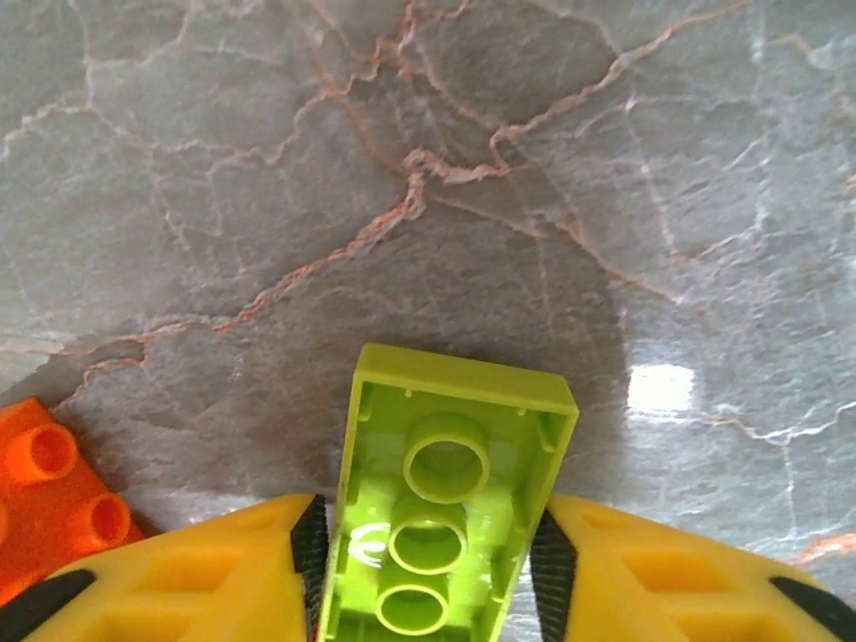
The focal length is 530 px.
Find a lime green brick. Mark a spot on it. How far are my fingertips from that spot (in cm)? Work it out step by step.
Where the fingertips would meet: pixel (428, 516), depth ≈ 9.4 cm
Lime green brick: pixel (456, 442), depth ≈ 8.0 cm
Ahead = object depth − fingertip depth = 8.0 − 9.4 = -1.4 cm
Right of the fingertips ≈ 0.4 cm
Down from the fingertips ≈ -1.6 cm
Straight-line distance = √(ahead² + right² + down²) = √((-1.4)² + 0.4² + (-1.6)²) = 2.2 cm
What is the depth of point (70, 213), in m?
0.078
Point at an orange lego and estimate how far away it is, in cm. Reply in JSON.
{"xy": [60, 515], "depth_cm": 8.7}
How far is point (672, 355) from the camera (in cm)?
8.4
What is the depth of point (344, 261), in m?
0.080
